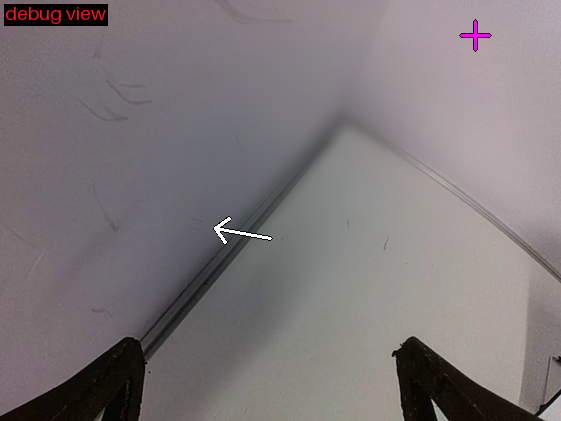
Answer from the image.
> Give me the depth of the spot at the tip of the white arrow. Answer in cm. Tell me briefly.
It's about 30.7cm away.
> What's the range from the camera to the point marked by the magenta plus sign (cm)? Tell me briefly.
Roughly 32.9cm from the viewpoint.
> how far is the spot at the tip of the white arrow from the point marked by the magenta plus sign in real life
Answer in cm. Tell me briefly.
I get 46.4cm.
